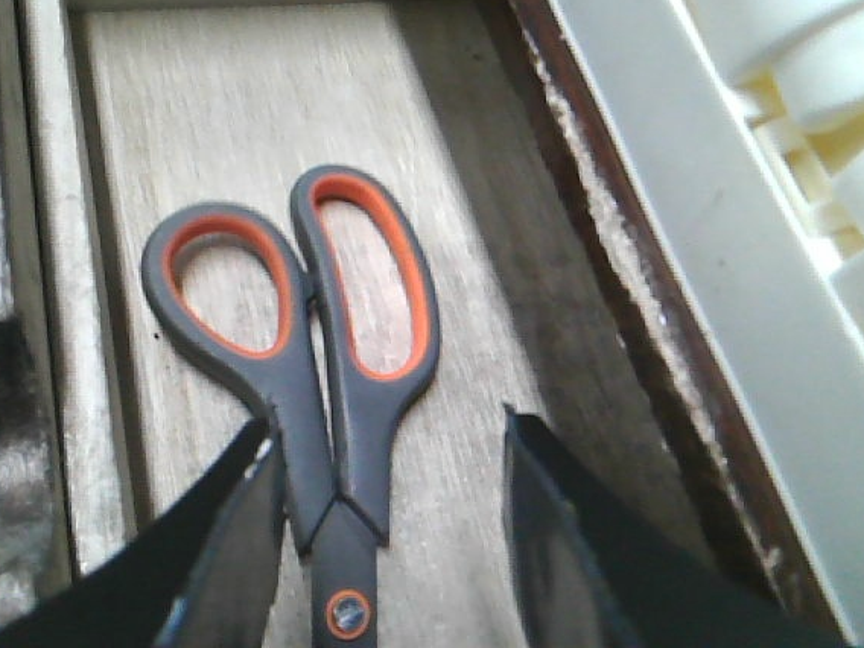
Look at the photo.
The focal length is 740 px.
Q1. Quick sanity check: is the open drawer near (x=486, y=270) closer than 7 centimeters to the end effector tips?
[A] Yes
[B] No
A1. B

Q2. Is the scissors near (x=311, y=374) at a distance of less than 20 centimeters from the tips of the gripper fingers?
[A] No
[B] Yes
A2. B

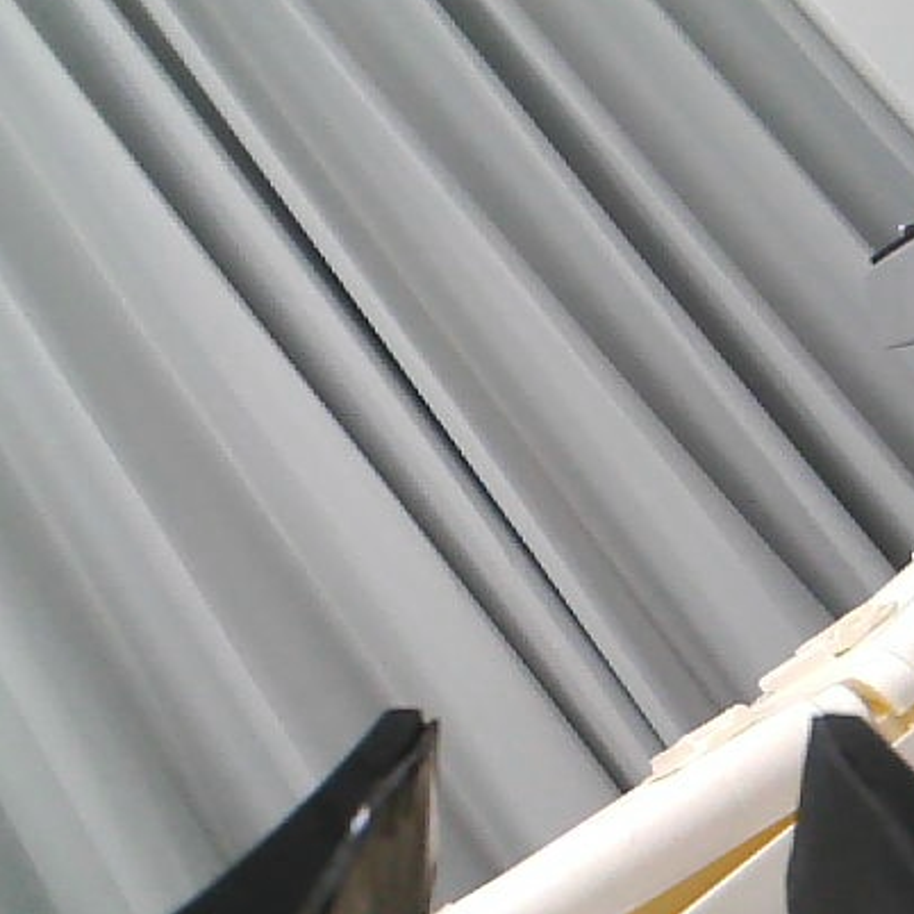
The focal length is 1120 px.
Q3. Quick sanity check: is the long white plastic tray near (x=801, y=812) closer than 4 centimeters to the end effector tips?
[A] No
[B] Yes
A3. B

